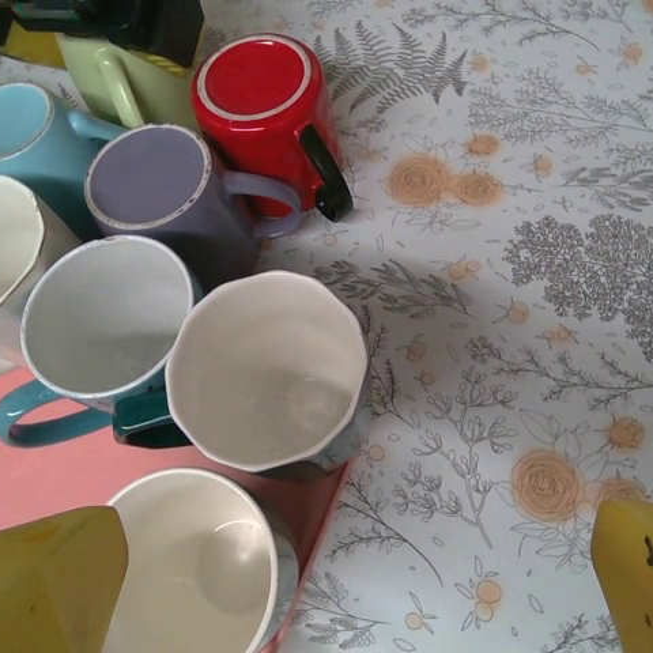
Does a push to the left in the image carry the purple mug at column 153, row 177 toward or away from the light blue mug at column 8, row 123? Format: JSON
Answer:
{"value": "toward"}
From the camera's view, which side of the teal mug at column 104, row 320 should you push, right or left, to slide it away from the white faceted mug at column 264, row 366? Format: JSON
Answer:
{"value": "right"}
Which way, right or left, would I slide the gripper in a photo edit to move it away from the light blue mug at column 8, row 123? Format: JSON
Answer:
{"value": "right"}
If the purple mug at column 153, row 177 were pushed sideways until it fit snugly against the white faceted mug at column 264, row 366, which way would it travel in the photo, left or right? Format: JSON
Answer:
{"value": "right"}
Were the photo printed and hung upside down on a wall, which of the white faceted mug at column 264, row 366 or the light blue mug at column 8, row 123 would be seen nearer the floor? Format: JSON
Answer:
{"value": "the light blue mug"}
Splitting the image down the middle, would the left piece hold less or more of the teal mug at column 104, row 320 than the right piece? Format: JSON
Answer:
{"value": "more"}
